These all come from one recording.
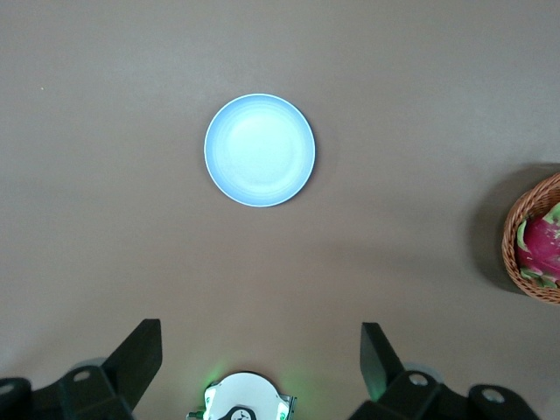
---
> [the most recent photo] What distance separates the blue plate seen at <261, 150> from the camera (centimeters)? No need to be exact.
Approximately 62 cm
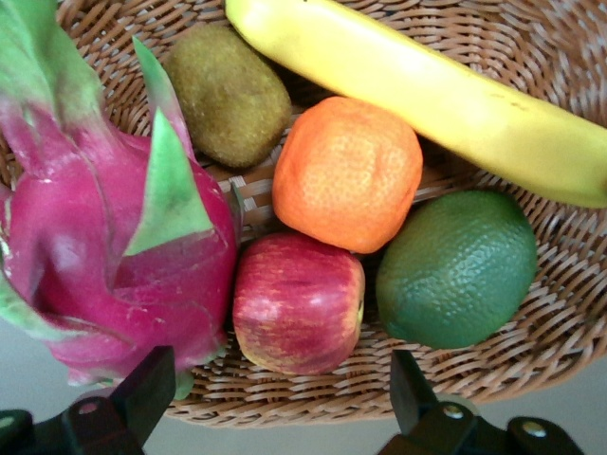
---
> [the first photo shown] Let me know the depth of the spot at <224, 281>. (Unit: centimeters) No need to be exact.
Approximately 70 cm
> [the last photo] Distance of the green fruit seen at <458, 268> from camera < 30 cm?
Yes
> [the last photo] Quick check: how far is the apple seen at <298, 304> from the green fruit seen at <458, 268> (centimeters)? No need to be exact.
Approximately 7 cm
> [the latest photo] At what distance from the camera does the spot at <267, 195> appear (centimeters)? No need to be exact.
Approximately 22 cm
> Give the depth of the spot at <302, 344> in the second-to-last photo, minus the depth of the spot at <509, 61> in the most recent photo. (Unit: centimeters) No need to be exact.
52 cm
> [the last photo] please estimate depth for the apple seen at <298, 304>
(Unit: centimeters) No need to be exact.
Approximately 16 cm
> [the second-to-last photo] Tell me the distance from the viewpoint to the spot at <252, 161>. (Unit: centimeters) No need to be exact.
Approximately 63 cm
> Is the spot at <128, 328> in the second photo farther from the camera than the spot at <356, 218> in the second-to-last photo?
No
